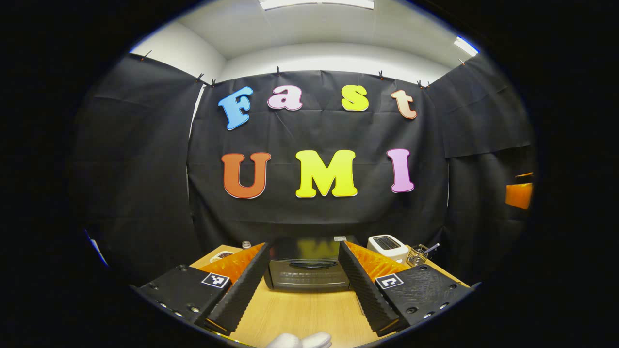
1. does the black electric oven located at 307,265 exceed 150 mm in distance from the camera
A) No
B) Yes
B
2. Q: distance between the black electric oven located at 307,265 and the spot at pixel 422,184?
A) 847 mm
B) 1302 mm
A
3. Distance of the spot at pixel 422,184 from the lens?
A) 2662 mm
B) 772 mm
C) 1434 mm
B
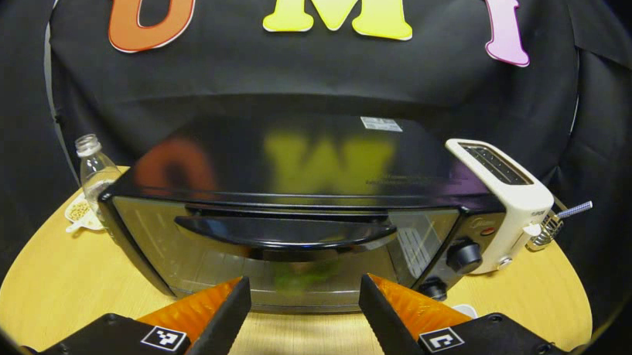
4. does the spot at pixel 251,32 exceed 300 mm in distance from the camera
A) No
B) Yes
B
5. Q: distance between the white two-slot toaster located at 524,201 and the spot at pixel 250,46?
A) 155 mm
B) 82 mm
C) 293 mm
D) 555 mm
D
6. Distance of the white two-slot toaster located at 524,201 from the lens?
A) 198 mm
B) 112 mm
A
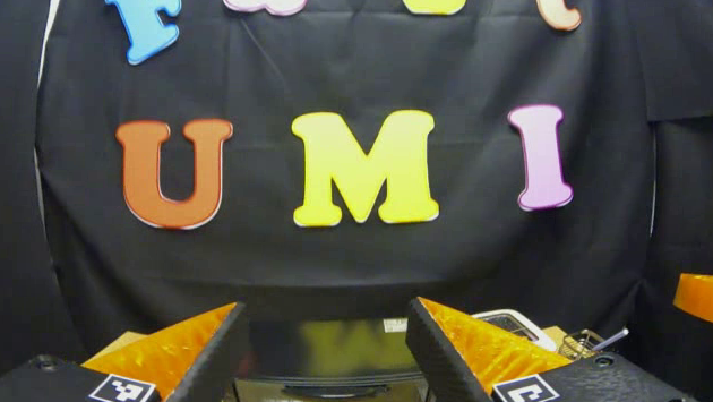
7. does the black electric oven located at 327,398 exceed 640 mm in distance from the camera
A) No
B) Yes
A
8. Q: distance between the black electric oven located at 327,398 and the spot at pixel 35,107?
A) 1564 mm
B) 945 mm
C) 571 mm
D) 345 mm
B
9. Distance of the spot at pixel 448,198 from the lens?
A) 396 mm
B) 1635 mm
C) 805 mm
C
